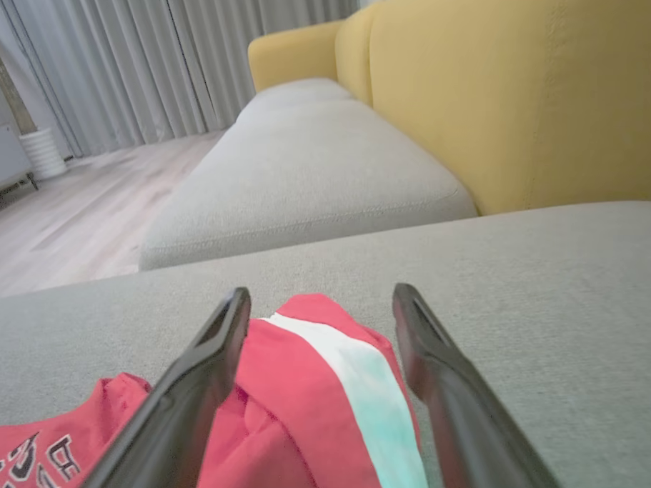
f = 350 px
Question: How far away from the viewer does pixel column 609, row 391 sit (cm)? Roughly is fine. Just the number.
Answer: 18

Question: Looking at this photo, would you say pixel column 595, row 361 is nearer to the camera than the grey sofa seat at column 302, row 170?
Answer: yes

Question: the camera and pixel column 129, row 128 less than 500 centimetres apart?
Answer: yes

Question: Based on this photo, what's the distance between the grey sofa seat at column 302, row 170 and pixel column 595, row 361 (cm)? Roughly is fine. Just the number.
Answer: 54

